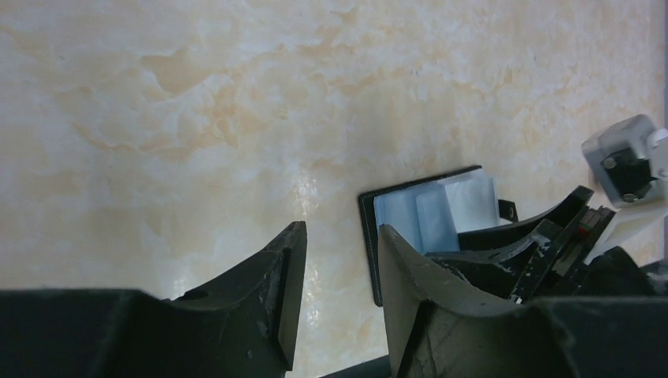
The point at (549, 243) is 0.140 metres above the table.
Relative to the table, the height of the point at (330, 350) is 0.000 metres.
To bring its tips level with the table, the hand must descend 0.123 metres.
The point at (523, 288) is 0.124 metres above the table.
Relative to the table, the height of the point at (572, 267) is 0.150 metres.
